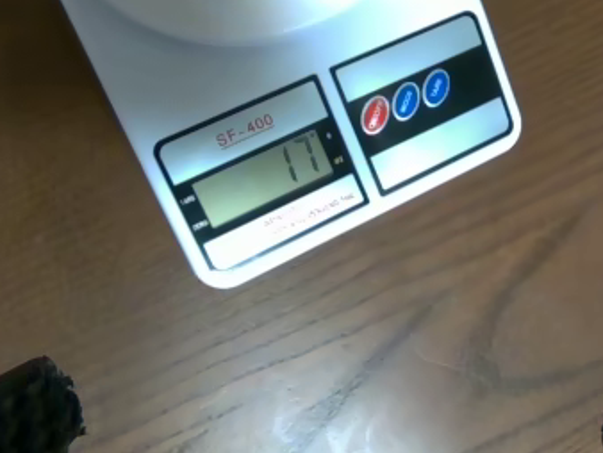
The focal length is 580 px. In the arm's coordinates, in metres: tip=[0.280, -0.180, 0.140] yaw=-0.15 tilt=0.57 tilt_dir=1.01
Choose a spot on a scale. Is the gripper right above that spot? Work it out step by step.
Scale: pixel (270, 181)
Where the gripper would land: (253, 299)
Offset right in the picture ≈ 0.003 m
Offset up in the picture ≈ 0.047 m
Picture right, in the arm's axes = (cos(yaw), sin(yaw)) = (cos(-0.15), sin(-0.15)) = (0.989, -0.149)
Picture up, in the arm's axes = (-sin(yaw), cos(yaw)) = (0.149, 0.989)
Move = offset right × picture right + offset up × picture up = 0.003 × (0.989, -0.149) + 0.047 × (0.149, 0.989) = (0.010, 0.046) m
New position = tip + move = (0.280, -0.180) + (0.010, 0.046) = (0.290, -0.134) m
Length of the move = √(0.010² + 0.046²) = 0.047 m
Lined up (within 0.02 m)? 0.047 ≥ 0.02, so no
